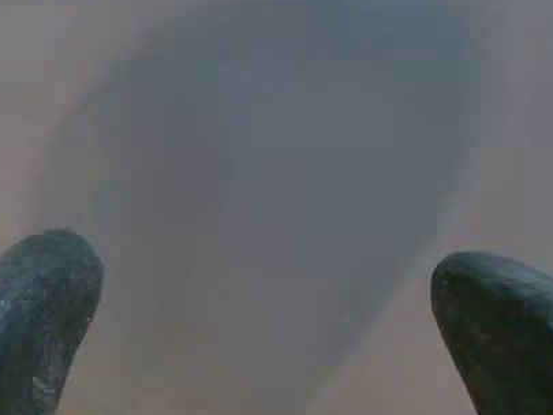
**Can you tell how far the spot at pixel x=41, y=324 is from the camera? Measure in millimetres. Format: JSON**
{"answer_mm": 70}

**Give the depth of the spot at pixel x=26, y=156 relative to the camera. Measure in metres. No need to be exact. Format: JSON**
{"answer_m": 0.20}

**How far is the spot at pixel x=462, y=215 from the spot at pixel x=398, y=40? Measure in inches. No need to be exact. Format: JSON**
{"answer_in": 3}

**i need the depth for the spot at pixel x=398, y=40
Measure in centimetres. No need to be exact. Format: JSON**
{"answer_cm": 18}

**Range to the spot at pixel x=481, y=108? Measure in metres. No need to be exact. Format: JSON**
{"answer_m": 0.19}

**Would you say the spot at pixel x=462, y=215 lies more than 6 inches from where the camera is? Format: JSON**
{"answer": true}

